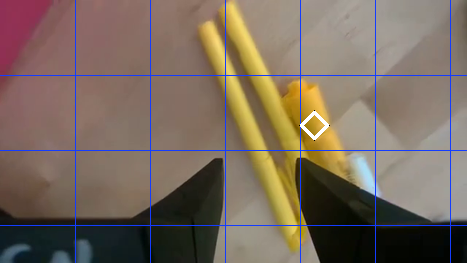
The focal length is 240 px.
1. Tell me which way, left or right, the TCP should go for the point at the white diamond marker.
Right.
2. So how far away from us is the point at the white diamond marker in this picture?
Approximately 11.8 cm.
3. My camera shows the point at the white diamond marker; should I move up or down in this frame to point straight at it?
Up.
